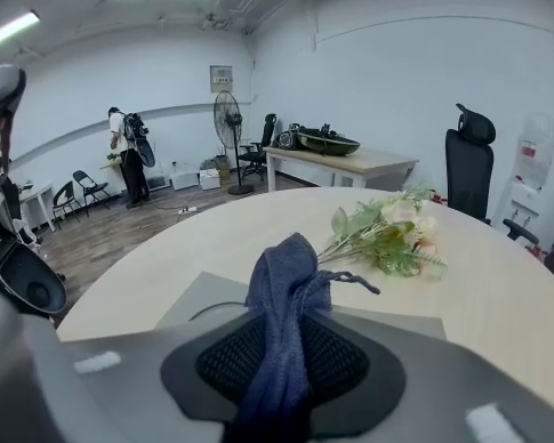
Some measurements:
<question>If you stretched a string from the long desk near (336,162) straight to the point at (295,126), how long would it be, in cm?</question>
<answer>67</answer>
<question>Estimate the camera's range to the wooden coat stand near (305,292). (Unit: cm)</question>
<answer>not in frame</answer>
